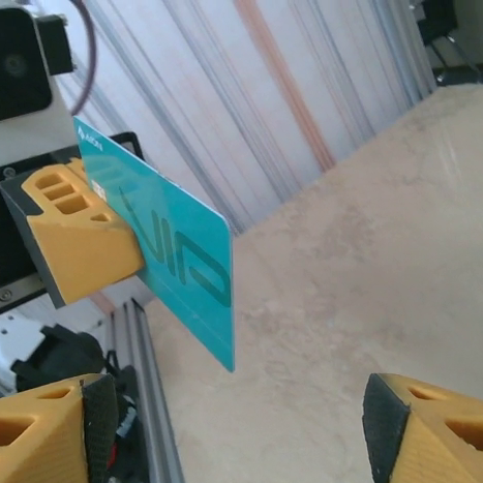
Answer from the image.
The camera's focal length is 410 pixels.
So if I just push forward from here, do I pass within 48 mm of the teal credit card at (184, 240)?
yep
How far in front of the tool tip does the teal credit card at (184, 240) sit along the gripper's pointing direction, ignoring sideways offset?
1.1 in
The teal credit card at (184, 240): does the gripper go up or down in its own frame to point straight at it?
up
